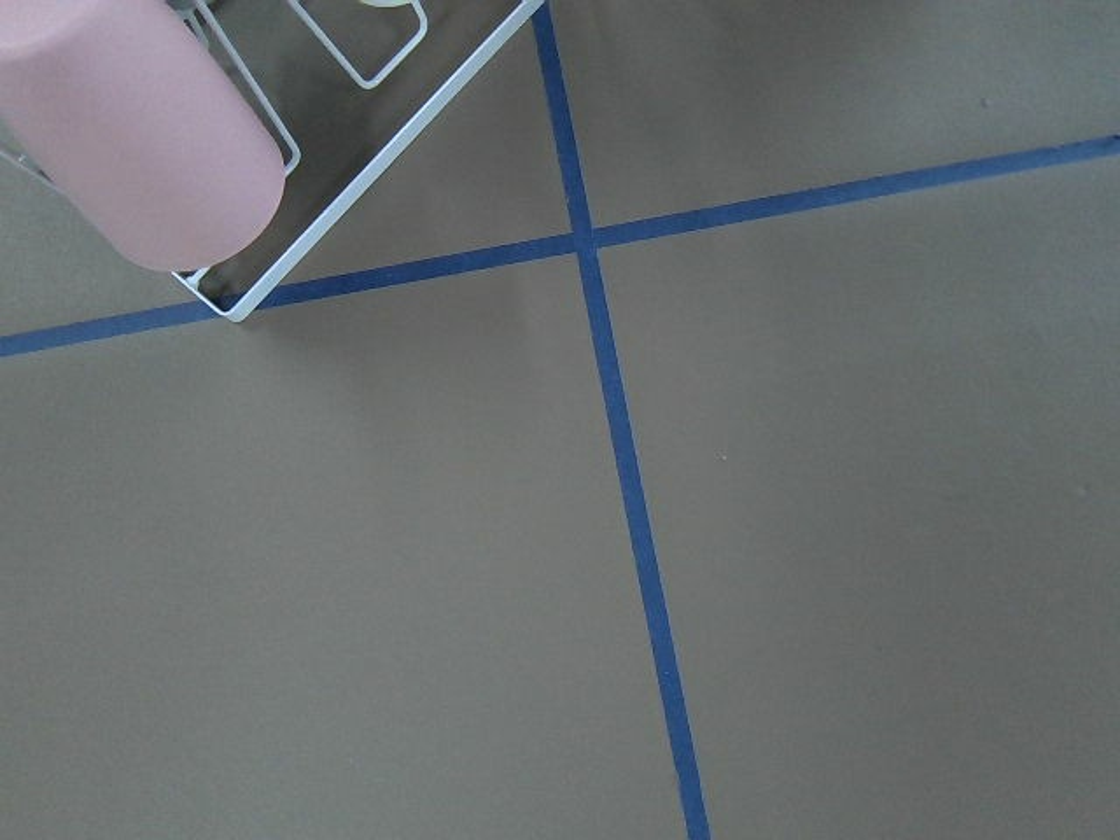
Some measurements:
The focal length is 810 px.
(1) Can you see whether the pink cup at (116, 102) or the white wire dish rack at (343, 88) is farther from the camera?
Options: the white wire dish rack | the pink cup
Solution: the white wire dish rack
